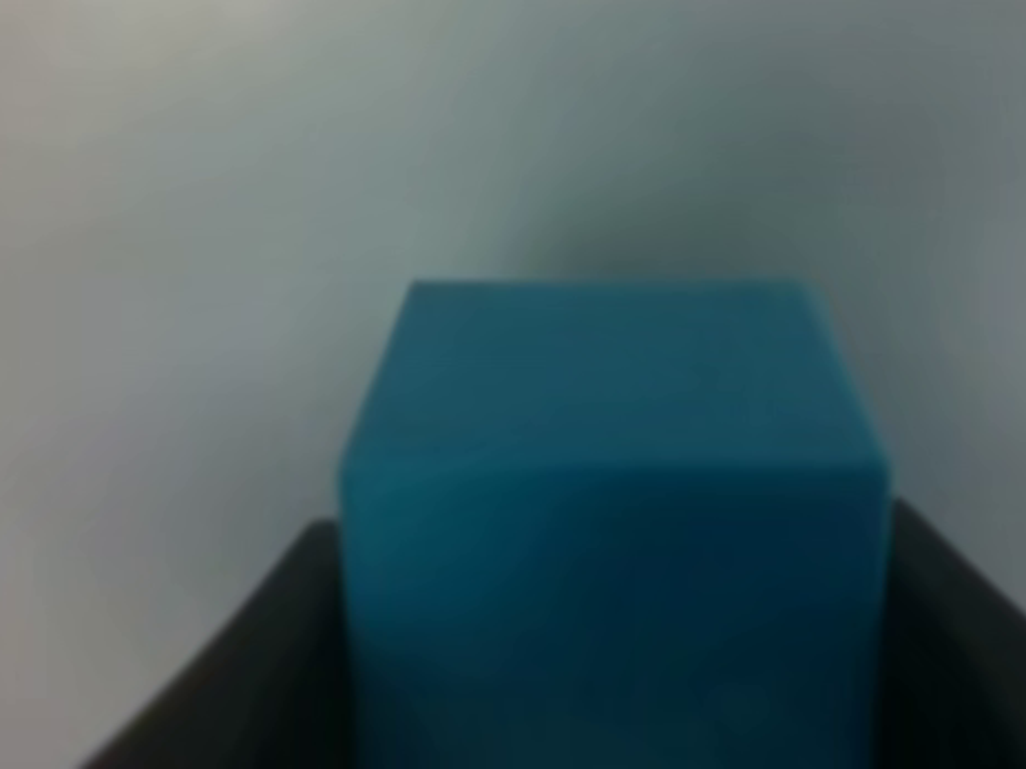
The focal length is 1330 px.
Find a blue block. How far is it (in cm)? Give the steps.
Pixel: (618, 491)
Edges: (343, 525), (887, 525)
Size in pixels = 887 − 343 = 544 px
Actual size ≈ 4.0 cm
Depth = focal length × actual size ÷ size in pixels = 1330 × 4.0 ÷ 544 = 9.8 cm
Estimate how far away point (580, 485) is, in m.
0.098
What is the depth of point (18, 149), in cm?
19.1
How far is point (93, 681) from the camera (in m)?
0.205
